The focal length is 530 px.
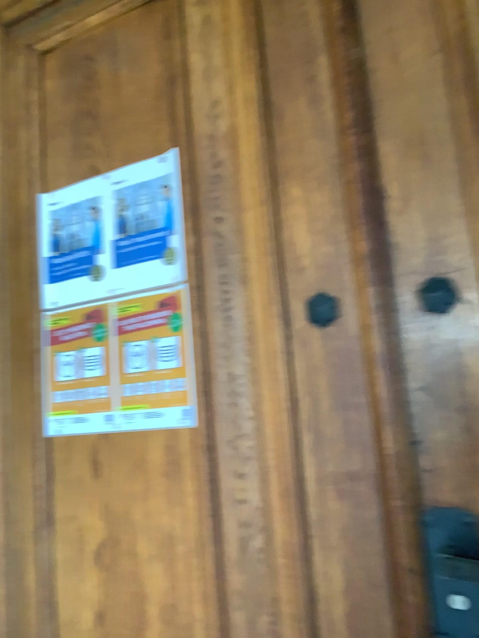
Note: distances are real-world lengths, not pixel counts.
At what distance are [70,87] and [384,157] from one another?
0.86m

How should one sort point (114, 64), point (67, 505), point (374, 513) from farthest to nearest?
point (114, 64) → point (67, 505) → point (374, 513)

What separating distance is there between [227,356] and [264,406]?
0.13m

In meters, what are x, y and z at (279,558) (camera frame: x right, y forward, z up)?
(0.08, 0.98, -0.45)

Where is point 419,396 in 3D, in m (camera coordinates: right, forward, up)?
(0.30, 0.89, -0.14)

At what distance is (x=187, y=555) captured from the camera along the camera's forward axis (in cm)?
106

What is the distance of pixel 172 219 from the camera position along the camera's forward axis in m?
1.16

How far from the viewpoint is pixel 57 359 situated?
1281 millimetres

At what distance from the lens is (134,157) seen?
124 centimetres

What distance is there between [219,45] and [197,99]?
5.2 inches

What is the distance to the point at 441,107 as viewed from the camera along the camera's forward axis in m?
0.93

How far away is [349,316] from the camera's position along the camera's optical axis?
96 cm

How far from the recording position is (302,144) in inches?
41.3

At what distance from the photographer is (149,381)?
3.75ft

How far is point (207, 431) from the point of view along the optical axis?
3.43 ft

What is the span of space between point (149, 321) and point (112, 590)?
1.91 ft

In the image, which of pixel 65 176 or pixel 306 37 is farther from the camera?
pixel 65 176

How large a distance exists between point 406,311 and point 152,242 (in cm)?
57

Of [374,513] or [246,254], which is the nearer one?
[374,513]

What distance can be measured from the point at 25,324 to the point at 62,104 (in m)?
0.58

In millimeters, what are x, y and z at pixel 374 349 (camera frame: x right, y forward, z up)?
(235, 917, -64)

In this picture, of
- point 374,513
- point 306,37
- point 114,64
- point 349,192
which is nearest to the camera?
point 374,513

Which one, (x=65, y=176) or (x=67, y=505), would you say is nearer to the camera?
(x=67, y=505)
